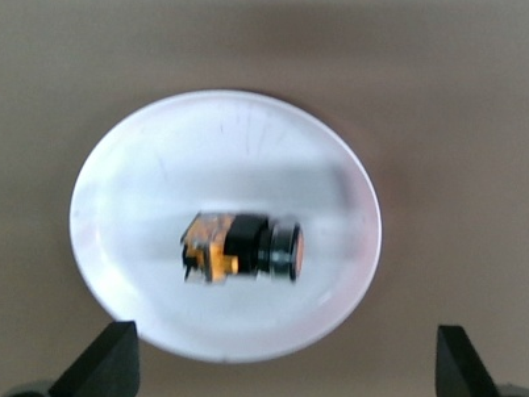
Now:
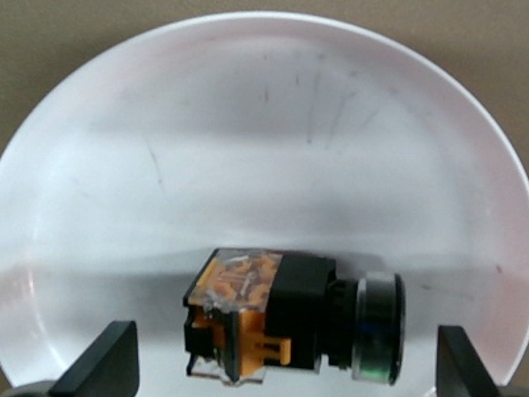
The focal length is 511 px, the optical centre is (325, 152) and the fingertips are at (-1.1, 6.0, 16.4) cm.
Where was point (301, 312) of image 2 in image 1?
[242, 245]
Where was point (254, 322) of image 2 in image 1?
[218, 252]
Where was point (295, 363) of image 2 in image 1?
[240, 272]
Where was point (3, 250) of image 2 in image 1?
[83, 217]
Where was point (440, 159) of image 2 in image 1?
[323, 159]
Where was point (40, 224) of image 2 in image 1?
[101, 202]
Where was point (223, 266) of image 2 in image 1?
[202, 221]
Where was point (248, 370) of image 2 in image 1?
[216, 277]
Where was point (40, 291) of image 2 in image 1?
[103, 237]
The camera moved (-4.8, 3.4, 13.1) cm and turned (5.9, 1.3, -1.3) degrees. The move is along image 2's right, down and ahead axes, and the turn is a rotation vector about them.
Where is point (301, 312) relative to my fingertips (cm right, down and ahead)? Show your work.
In image 1: (242, 245)
Lens distortion: small
Without the rotation = (242, 245) rotated by (-5.9, -1.3, 1.3) degrees = (225, 299)
Disparity in x = 225 - 301 = -76 px
Pixels from centre = 225 - 325 = -100 px
Depth = (focal length * move right - pixels from centre * move ahead) / disparity = (511 * (-4.8) - (-100) * 13.1) / (-76) = (-2452.8 - (-1310)) / (-76) = -1142.8 / (-76) = 15.0 cm
Right of the camera = (x - centre x) * depth / focal length = (301 - 325) * 15.0 / 511 = -0.7 cm
Down from the camera = (y - centre y) * depth / focal length = (312 - 152) * 15.0 / 511 = 4.7 cm
From the fingertips = (right, down, depth) - fingertips = (-0.7, 4.7, 15.0) - (-1.1, 6.0, 16.4) = (0.4, -1.3, -1.4) cm
Between the fingers? maybe
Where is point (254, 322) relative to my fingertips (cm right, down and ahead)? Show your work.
In image 1: (218, 252)
Lens distortion: small
Without the rotation = (218, 252) rotated by (-5.9, -1.3, 1.3) degrees = (200, 306)
Disparity in x = 200 - 254 = -54 px
Pixels from centre = 200 - 325 = -125 px
Depth = (focal length * move right - pixels from centre * move ahead) / disparity = (511 * (-4.8) - (-125) * 13.1) / (-54) = (-2452.8 - (-1637.5)) / (-54) = -815.3 / (-54) = 15.1 cm
Right of the camera = (x - centre x) * depth / focal length = (254 - 325) * 15.1 / 511 = -2.1 cm
Down from the camera = (y - centre y) * depth / focal length = (322 - 152) * 15.1 / 511 = 5.0 cm
From the fingertips = (right, down, depth) - fingertips = (-2.1, 5.0, 15.1) - (-1.1, 6.0, 16.4) = (-1.0, -1.0, -1.3) cm
Between the fingers? maybe
